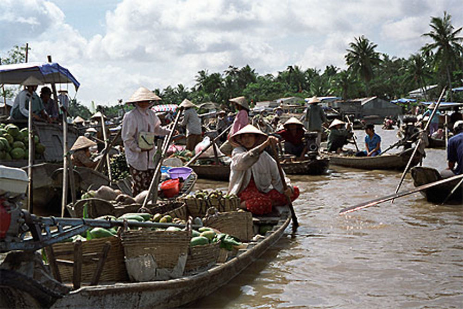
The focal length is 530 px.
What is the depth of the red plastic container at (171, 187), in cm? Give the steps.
Edges: (159, 187), (180, 187)
Real size ~ 25.8 cm
Size in pixels = 180 - 159 = 21 px
Distance from the camera = focal length * real size / size in pixels = 530 * 25.8 / 21 = 651.1 cm
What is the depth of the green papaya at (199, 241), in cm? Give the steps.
Edges: (190, 242), (209, 240)
Real size ~ 13.4 cm
Size in pixels = sqrt((209 - 190)**2 + (242 - 240)**2) = 19 px
Distance from the camera = focal length * real size / size in pixels = 530 * 13.4 / 19 = 373.8 cm
